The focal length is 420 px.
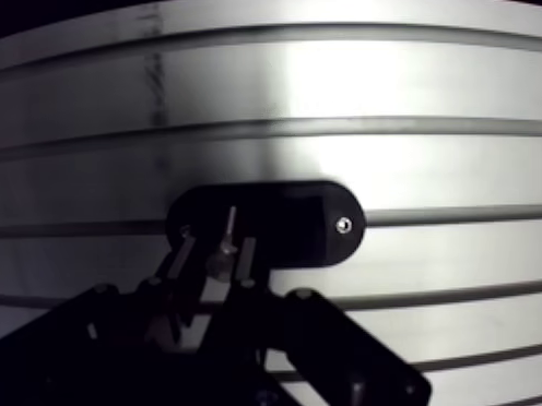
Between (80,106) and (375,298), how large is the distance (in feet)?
0.667

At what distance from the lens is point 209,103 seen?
211 mm

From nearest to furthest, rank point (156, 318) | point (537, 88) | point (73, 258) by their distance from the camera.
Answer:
point (156, 318)
point (537, 88)
point (73, 258)

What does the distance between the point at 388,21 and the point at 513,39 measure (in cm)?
7.7

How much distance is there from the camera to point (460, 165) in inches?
8.25

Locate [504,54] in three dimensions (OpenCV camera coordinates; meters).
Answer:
(0.127, -0.084, 0.194)

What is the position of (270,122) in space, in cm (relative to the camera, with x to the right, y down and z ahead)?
(0.0, -4.2, 21.7)

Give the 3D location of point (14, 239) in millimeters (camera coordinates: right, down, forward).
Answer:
(-169, 23, 238)

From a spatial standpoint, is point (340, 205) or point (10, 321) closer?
point (340, 205)

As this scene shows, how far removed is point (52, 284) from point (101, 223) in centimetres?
5.6

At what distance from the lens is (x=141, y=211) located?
227 mm

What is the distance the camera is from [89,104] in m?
0.215

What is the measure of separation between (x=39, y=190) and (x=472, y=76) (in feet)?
0.846

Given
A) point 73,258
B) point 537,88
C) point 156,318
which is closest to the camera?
point 156,318

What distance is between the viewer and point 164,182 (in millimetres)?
222

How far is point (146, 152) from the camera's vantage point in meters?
0.219

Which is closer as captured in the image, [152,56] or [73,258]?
[152,56]

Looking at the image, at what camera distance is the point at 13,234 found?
242 mm

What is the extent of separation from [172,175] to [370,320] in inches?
5.49

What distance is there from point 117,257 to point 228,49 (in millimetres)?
133

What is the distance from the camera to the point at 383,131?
215mm

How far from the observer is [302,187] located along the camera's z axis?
20.9cm

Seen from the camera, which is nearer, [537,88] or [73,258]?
[537,88]
